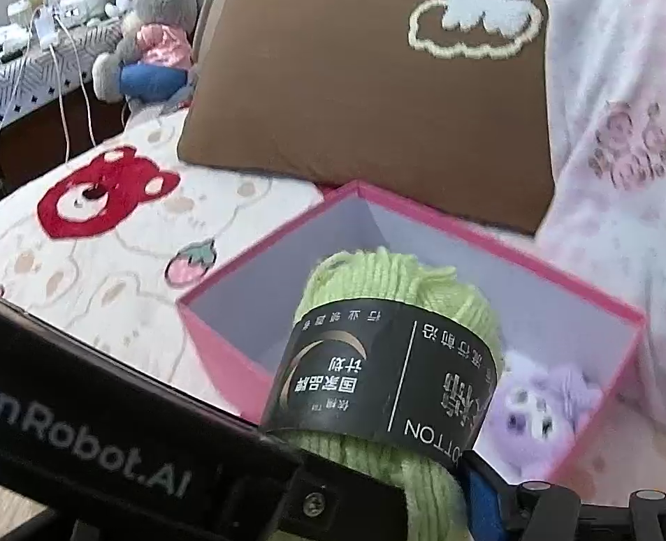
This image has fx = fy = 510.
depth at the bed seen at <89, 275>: 56.5cm
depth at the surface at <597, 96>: 34.7cm
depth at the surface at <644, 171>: 33.1cm
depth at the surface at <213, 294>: 37.9cm
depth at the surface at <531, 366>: 39.1cm
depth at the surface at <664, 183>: 32.1cm
